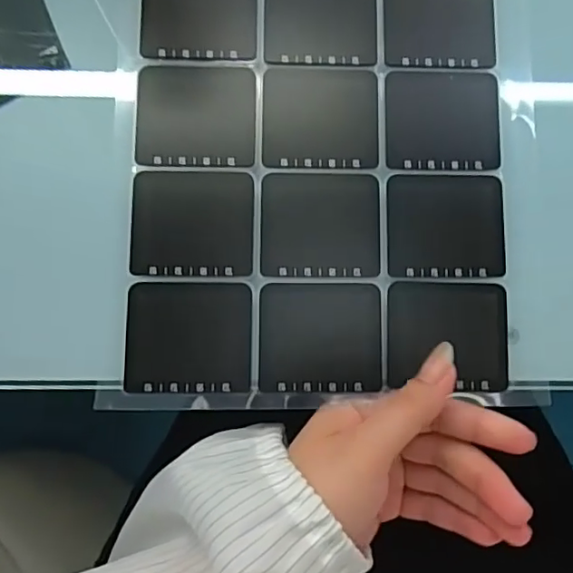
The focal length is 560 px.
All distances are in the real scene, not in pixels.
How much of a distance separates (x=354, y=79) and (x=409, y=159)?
4.8cm

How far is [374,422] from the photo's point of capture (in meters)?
0.228

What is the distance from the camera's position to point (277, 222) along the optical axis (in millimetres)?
267

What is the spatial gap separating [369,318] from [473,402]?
6.0 centimetres

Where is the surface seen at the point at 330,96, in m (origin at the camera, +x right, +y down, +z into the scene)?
(0.022, -0.092, 0.277)

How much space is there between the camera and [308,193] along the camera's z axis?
0.881 feet

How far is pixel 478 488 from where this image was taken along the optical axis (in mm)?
231

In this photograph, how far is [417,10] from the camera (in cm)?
28.2

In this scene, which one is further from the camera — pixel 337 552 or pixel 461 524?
pixel 461 524

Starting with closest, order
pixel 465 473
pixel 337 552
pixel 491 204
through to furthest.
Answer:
pixel 337 552, pixel 465 473, pixel 491 204

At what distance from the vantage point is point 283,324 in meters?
0.258

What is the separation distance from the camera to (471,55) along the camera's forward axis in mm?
276

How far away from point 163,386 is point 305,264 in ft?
0.276

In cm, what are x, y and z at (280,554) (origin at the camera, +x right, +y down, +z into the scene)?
(-0.2, 9.8, 20.4)

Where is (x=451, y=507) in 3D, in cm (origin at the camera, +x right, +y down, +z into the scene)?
(7.7, 10.3, 25.1)

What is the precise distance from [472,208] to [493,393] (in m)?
0.088

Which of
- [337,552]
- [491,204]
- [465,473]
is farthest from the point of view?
[491,204]

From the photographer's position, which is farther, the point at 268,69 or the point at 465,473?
the point at 268,69

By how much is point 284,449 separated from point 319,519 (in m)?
0.040

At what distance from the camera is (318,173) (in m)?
0.270

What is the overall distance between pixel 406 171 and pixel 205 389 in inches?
5.45

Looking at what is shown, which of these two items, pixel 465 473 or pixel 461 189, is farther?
pixel 461 189

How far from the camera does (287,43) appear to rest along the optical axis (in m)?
0.282
